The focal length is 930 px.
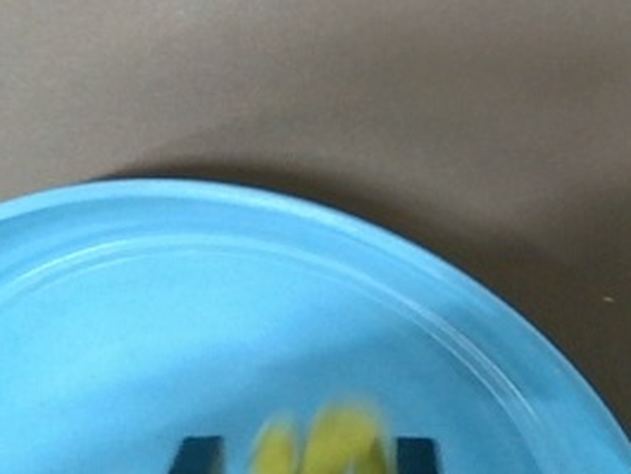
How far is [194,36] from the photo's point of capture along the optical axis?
184 mm

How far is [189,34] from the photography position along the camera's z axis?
0.184 m

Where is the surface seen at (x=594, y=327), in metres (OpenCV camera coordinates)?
(0.057, 0.018, 0.189)

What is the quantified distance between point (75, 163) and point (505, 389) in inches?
3.91

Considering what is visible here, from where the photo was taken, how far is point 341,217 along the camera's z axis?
167 millimetres

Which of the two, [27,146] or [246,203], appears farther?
[27,146]

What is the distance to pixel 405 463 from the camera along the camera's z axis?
153mm

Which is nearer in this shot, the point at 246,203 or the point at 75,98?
the point at 246,203

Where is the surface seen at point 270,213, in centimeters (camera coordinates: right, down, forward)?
(-0.8, -0.5, 17.1)

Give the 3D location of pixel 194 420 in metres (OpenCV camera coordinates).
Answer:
(-0.025, 0.038, 0.202)

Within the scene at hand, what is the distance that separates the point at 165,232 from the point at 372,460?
0.060m

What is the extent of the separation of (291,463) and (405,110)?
0.070m

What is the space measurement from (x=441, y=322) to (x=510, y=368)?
0.050 ft

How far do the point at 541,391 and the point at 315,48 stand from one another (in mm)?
79

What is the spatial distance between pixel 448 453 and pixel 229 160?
0.245 feet

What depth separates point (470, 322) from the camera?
0.566 feet

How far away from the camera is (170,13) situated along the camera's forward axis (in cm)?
18.3

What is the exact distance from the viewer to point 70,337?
0.199 metres

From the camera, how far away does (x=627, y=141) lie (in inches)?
6.95

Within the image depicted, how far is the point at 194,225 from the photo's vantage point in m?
0.183
